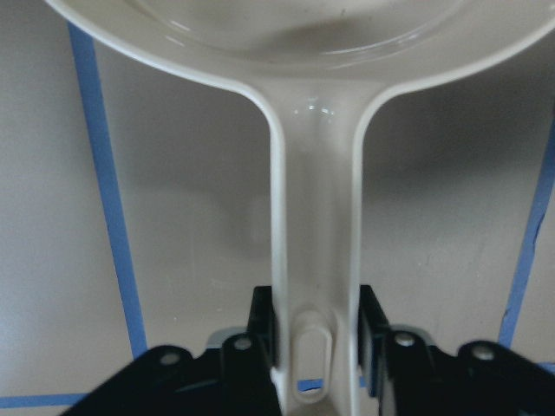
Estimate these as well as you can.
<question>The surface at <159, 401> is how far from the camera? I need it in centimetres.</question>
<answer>9.3 cm</answer>
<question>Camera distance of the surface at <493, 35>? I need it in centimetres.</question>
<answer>14.8 cm</answer>
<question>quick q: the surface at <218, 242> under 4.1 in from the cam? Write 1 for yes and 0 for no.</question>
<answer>0</answer>
